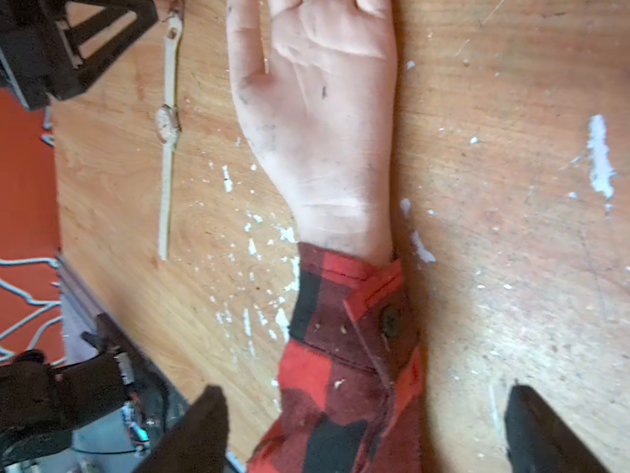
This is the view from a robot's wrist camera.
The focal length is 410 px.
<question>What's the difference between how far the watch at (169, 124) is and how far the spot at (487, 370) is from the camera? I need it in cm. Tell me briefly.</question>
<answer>Close to 18.8 cm.</answer>
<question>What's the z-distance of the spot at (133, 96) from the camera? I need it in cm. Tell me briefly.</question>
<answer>About 42.8 cm from the camera.</answer>
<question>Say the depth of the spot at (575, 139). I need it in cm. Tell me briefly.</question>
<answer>Estimated at 14.1 cm.</answer>
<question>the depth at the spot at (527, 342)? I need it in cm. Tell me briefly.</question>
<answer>Looks like 17.4 cm.</answer>
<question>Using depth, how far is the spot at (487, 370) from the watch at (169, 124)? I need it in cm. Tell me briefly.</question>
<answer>Straight line: 32.1 cm.</answer>
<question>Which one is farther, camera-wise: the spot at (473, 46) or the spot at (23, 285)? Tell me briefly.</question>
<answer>The spot at (23, 285) is further.</answer>
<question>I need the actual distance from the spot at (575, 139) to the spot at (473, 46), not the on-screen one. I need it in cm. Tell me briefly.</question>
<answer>Straight line: 5.6 cm.</answer>
